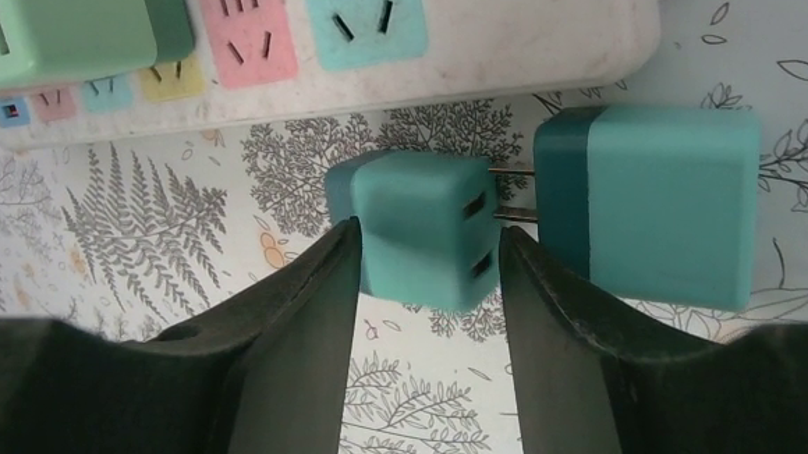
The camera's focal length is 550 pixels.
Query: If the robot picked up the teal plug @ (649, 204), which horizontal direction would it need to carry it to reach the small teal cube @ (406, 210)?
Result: Left
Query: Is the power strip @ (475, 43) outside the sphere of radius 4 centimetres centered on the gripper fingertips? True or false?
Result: True
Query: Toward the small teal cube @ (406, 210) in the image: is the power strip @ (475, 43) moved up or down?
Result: Down
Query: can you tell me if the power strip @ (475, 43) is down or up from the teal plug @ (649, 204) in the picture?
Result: Up
